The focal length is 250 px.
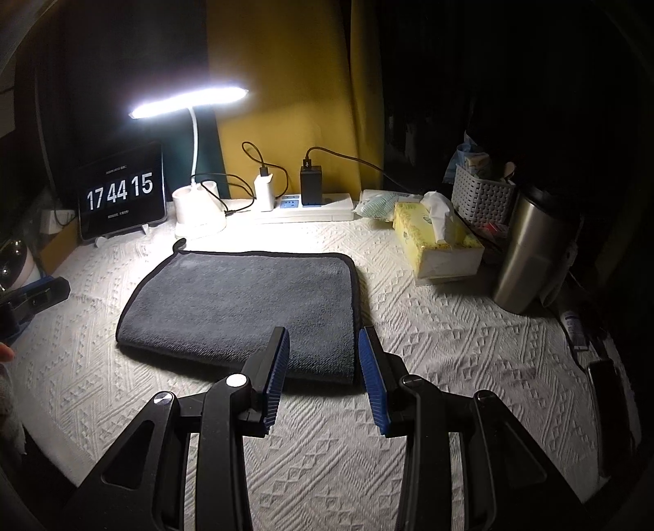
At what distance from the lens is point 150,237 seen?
1.369ft

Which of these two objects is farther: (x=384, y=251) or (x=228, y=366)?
(x=384, y=251)

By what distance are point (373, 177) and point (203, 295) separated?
39.0 cm

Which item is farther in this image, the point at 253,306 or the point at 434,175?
the point at 434,175

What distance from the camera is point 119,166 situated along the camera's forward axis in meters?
0.392

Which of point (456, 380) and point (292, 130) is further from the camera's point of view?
point (292, 130)

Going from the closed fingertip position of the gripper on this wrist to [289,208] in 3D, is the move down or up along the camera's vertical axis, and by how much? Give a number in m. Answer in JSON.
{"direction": "up", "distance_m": 0.143}

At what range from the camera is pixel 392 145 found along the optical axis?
45.3 centimetres

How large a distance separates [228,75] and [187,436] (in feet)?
1.641

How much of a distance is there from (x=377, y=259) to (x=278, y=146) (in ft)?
0.918

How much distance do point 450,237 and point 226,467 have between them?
29.8 centimetres

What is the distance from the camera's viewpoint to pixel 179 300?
290mm

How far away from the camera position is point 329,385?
221 mm

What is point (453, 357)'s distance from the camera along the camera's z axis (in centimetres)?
23.3

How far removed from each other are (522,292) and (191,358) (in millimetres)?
396

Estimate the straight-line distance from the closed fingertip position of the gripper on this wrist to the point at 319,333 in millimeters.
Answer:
121

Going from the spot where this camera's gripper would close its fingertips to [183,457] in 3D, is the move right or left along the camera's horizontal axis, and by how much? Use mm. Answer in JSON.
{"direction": "left", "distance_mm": 46}

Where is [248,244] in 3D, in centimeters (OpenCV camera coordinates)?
(-12.5, -3.7, 40.2)

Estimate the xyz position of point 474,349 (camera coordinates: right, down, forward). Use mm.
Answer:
(169, 93, 238)

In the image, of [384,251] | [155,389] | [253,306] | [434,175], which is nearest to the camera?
[155,389]

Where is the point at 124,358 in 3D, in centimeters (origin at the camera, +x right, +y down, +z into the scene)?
(-24.4, 11.2, 22.1)

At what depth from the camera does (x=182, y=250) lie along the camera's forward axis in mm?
373

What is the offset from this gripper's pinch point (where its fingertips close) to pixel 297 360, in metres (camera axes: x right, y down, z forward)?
(-0.025, 0.048, 0.087)

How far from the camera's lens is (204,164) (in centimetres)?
46.5

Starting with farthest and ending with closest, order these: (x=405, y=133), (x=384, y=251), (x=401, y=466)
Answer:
(x=405, y=133)
(x=384, y=251)
(x=401, y=466)

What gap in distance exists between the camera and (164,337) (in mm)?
225

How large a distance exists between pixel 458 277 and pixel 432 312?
70 mm
